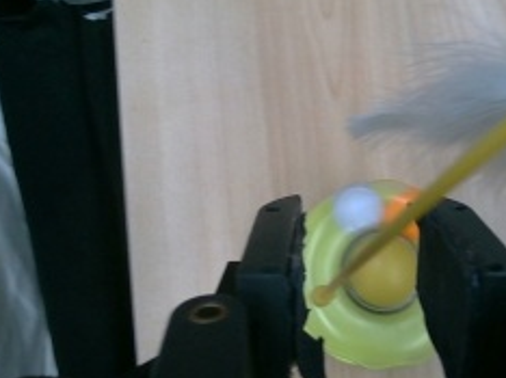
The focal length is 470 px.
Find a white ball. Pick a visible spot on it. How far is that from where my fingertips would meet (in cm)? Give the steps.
Where the fingertips would meet: pixel (360, 228), depth ~ 11.2 cm
White ball: pixel (357, 201), depth ~ 21.8 cm
Forward = object depth - fingertip depth = 21.8 - 11.2 = 10.6 cm
Right of the fingertips ~ 0.7 cm
Down from the fingertips ~ -0.6 cm
Straight-line distance = sqrt(forward**2 + right**2 + down**2) = sqrt(10.6**2 + 0.7**2 + (-0.6)**2) = 10.6 cm
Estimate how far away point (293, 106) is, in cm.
27.2
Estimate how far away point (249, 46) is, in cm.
27.6
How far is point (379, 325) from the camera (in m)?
0.205
